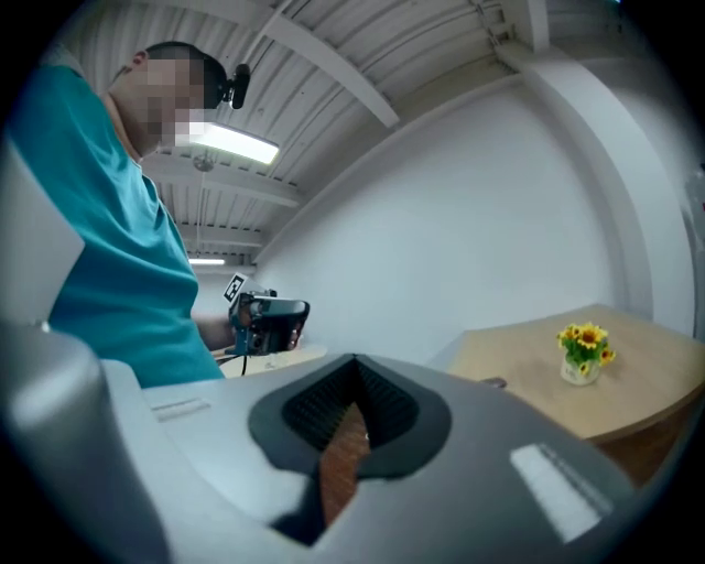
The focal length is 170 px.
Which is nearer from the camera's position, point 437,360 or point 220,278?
point 437,360

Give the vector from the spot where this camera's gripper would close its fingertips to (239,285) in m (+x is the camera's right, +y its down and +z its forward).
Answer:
(-0.208, -0.040, 0.176)

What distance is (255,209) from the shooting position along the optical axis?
269.6cm

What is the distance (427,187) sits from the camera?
120.4 cm

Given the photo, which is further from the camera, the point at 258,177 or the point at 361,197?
the point at 258,177

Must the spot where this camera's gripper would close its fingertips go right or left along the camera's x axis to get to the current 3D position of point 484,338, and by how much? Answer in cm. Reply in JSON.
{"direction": "right", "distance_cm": 79.6}

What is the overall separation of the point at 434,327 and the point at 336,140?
2256 mm

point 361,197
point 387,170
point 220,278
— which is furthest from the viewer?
point 220,278

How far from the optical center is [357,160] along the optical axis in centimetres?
157.2

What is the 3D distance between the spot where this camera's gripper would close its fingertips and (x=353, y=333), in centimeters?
181.3

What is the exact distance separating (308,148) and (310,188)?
1.964ft

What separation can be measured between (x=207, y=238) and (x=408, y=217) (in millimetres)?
3728

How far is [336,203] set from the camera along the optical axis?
1948mm

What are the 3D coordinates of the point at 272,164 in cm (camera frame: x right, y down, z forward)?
(-104.7, -150.0, 181.3)

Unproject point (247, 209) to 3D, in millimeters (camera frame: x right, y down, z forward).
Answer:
(-1940, -1275, 2651)

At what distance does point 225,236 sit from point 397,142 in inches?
140.96

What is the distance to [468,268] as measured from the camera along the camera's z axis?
104.3 centimetres

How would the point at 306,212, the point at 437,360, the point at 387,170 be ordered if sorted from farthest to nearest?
1. the point at 306,212
2. the point at 387,170
3. the point at 437,360

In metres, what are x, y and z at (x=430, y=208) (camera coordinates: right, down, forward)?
(0.623, -0.563, 1.209)

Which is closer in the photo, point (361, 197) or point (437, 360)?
point (437, 360)

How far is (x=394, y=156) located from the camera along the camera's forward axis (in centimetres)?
138.0

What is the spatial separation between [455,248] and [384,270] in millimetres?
639

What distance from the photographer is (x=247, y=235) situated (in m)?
3.323

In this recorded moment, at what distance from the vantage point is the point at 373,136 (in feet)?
4.603

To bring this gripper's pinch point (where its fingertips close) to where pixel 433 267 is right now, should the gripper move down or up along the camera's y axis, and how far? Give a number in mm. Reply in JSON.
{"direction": "up", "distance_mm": 144}

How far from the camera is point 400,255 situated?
1.413 m

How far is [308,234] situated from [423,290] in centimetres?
179.4
